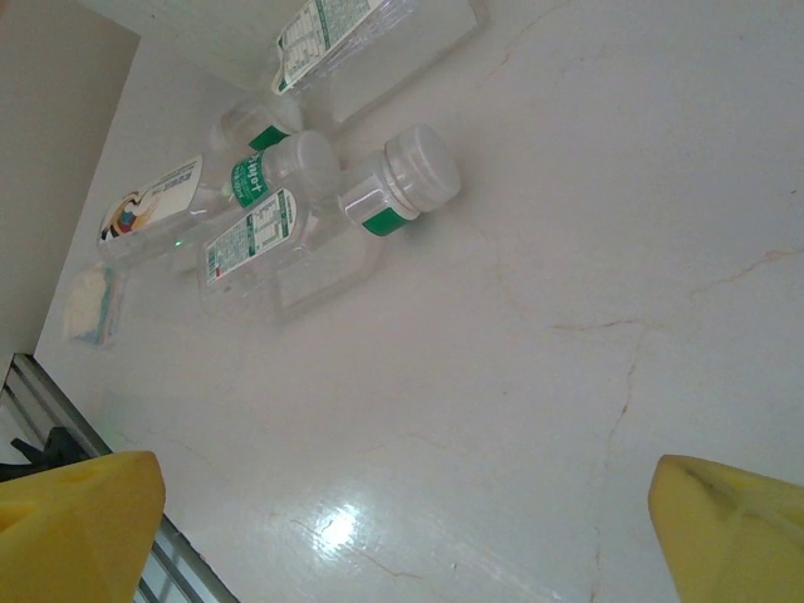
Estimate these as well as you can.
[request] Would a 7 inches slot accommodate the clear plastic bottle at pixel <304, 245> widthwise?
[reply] yep
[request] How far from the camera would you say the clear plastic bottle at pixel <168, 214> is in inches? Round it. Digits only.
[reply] 13
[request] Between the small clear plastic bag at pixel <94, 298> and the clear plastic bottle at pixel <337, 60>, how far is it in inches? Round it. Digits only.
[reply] 16
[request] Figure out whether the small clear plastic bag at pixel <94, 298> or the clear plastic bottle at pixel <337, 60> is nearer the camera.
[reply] clear plastic bottle
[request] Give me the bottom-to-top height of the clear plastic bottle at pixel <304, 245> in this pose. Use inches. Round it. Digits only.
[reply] 2
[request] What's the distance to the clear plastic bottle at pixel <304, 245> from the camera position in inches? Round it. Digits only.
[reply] 10
